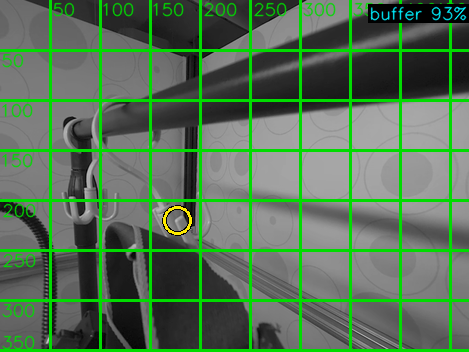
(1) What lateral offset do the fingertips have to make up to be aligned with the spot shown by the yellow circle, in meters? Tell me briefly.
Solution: Best guess: 0.027 m to the left.
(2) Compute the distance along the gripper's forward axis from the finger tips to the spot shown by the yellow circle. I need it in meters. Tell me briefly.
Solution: 0.057 m along the approach axis.
